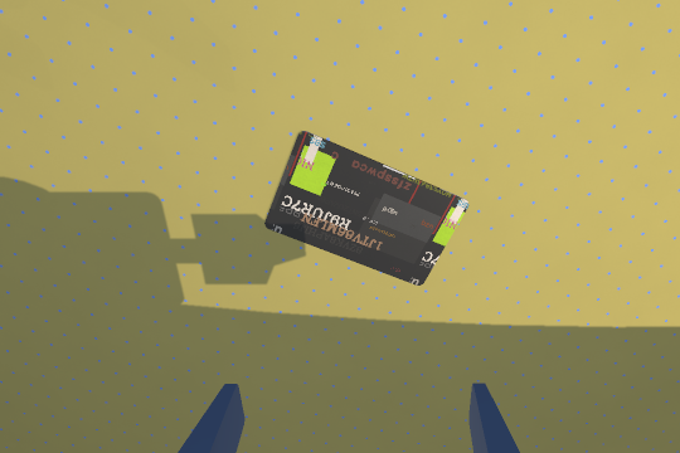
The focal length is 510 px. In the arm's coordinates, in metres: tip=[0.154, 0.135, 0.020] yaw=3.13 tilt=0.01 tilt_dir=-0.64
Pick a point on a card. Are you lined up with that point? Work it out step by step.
Card: pixel (363, 209)
Spot straight below the gripper: (370, 226)
Gap right in the picture ≈ -0.004 m
Gap up in the picture ≈ 0.009 m
Picture right, in the arm's axes = (cos(yaw), sin(yaw)) = (cos(3.13), sin(3.13)) = (-1.000, 0.012)
Picture up, in the arm's axes = (-sin(yaw), cos(yaw)) = (-0.012, -1.000)
Move = gap right × picture right + gap up × picture up = -0.004 × (-1.000, 0.012) + 0.009 × (-0.012, -1.000) = (0.004, -0.009) m
Goal = tip + move = (0.154, 0.135) + (0.004, -0.009) = (0.158, 0.126) m
Distance to move = √(0.004² + (-0.009)²) = 0.010 m
Lined up (within 0.02 m)? 0.010 < 0.02, so yes
